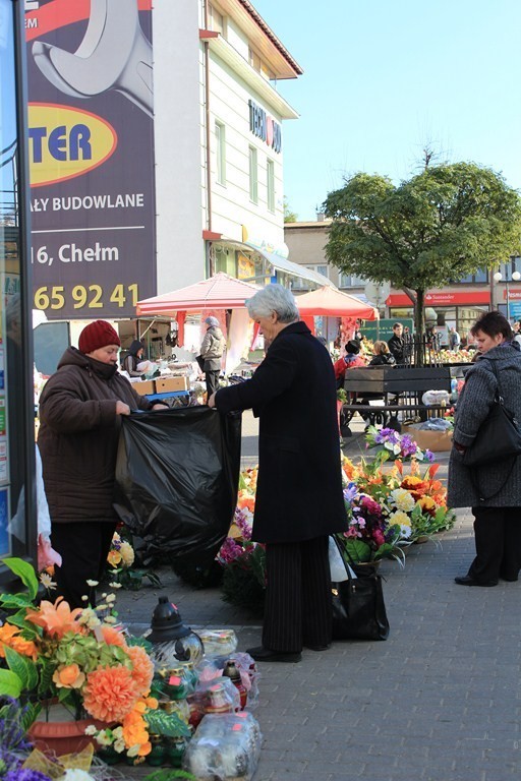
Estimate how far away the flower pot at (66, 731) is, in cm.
362.5
